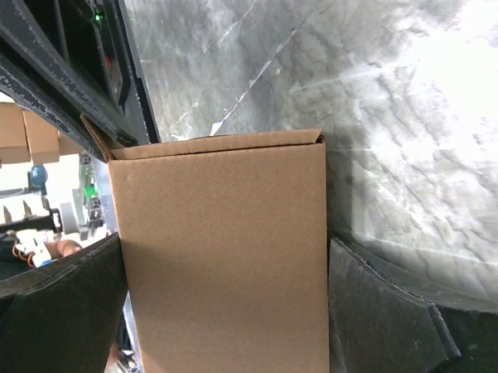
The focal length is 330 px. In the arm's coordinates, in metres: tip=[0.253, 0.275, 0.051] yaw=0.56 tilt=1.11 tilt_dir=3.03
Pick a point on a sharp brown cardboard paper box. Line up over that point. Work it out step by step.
Sharp brown cardboard paper box: at (222, 217)
Where the gripper would land: (227, 237)
Gap right in the picture ≈ 0.016 m
Gap up in the picture ≈ 0.017 m
Picture right, in the arm's axes = (cos(yaw), sin(yaw)) = (cos(0.56), sin(0.56)) = (0.847, 0.531)
Picture up, in the arm's axes = (-sin(yaw), cos(yaw)) = (-0.531, 0.847)
Move = gap right * picture right + gap up * picture up = 0.016 * (0.847, 0.531) + 0.017 * (-0.531, 0.847) = (0.005, 0.023) m
Goal = tip + move = (0.253, 0.275) + (0.005, 0.023) = (0.258, 0.298) m
Distance to move = sqrt(0.005^2 + 0.023^2) = 0.024 m
Lined up before moving (within 0.02 m)? 0.024 >= 0.02, so no
